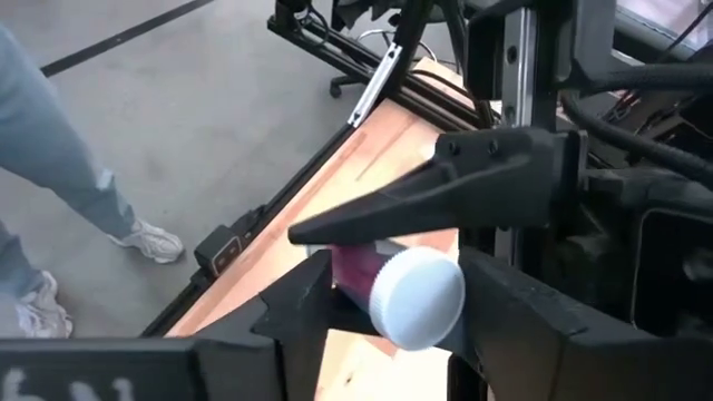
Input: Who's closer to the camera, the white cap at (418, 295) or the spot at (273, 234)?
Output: The white cap at (418, 295).
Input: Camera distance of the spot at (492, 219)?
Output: 11.4 cm.
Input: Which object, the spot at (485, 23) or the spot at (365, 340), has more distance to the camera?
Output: The spot at (365, 340).
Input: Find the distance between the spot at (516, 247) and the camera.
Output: 13.5 cm.
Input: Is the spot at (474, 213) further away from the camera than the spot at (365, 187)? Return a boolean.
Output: False
